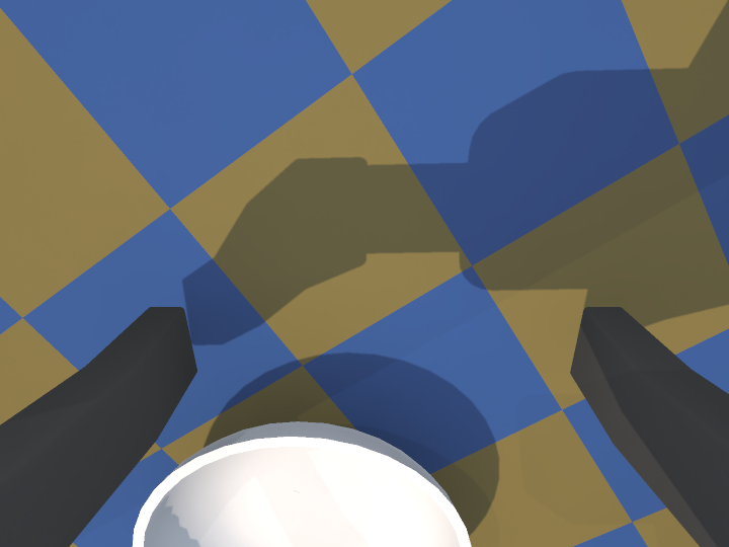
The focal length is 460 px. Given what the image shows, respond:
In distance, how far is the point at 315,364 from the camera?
5.23 inches

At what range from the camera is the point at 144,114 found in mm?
107

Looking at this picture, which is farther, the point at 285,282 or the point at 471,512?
the point at 471,512

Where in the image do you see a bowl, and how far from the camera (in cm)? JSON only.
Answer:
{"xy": [299, 494], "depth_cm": 14.7}

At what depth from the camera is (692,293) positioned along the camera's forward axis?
4.85 inches

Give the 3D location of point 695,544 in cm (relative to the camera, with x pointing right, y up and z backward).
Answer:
(11.5, -9.5, -15.9)

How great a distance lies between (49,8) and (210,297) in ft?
0.243

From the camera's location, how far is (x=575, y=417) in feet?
0.456

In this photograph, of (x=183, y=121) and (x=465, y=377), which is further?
(x=465, y=377)

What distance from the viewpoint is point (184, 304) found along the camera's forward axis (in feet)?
0.413

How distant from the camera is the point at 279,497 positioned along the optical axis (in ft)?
0.483

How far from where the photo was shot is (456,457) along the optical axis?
145mm

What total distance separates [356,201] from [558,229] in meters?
0.052

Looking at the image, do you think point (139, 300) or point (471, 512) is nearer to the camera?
point (139, 300)

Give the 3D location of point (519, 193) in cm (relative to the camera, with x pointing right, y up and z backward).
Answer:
(3.9, 2.0, -11.4)

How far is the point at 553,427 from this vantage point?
5.54 inches

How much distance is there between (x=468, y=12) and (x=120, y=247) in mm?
102

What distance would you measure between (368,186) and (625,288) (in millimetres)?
75
